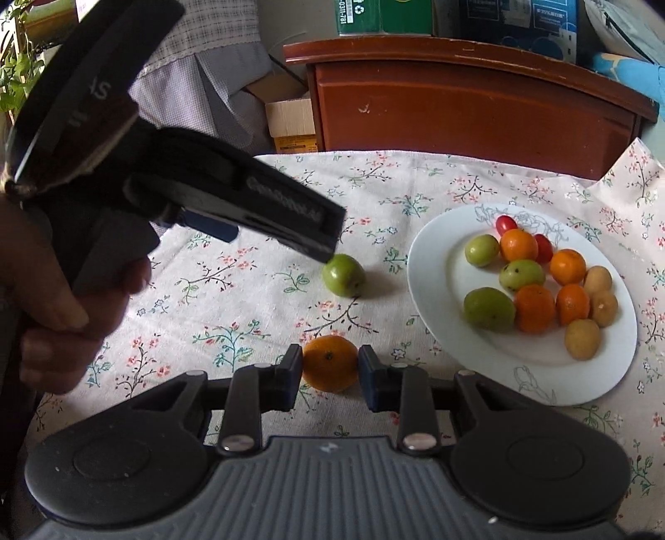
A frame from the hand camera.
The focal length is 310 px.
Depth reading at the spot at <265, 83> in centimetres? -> 55.5 centimetres.
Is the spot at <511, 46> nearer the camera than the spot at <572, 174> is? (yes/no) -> No.
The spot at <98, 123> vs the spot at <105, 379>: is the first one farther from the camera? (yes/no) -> No.
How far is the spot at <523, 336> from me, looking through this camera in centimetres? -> 17.5 centimetres.
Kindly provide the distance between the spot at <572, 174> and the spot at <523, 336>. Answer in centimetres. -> 29.3 centimetres.
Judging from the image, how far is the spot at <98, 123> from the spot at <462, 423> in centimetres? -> 13.5 centimetres.
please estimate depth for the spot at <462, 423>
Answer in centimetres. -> 7.1 centimetres.
